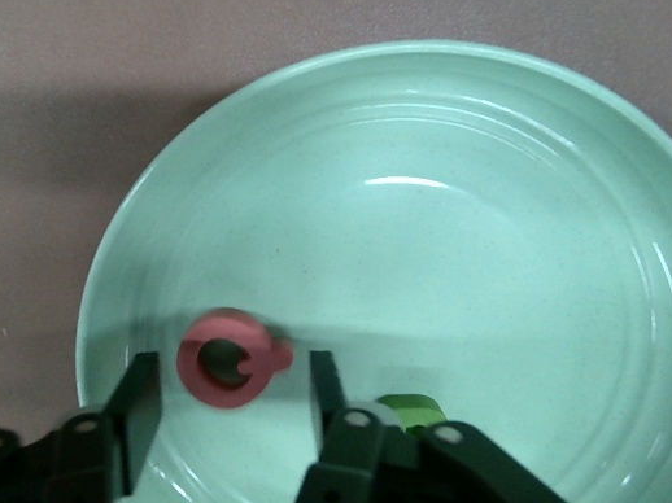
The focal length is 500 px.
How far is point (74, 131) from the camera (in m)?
0.165
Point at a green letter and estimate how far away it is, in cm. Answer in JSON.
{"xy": [409, 410], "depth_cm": 16.4}
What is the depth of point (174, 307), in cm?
16.5
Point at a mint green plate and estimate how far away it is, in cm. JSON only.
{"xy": [471, 231], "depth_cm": 16.0}
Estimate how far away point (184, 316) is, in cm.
16.6
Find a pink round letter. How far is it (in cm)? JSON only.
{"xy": [196, 374], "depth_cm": 16.3}
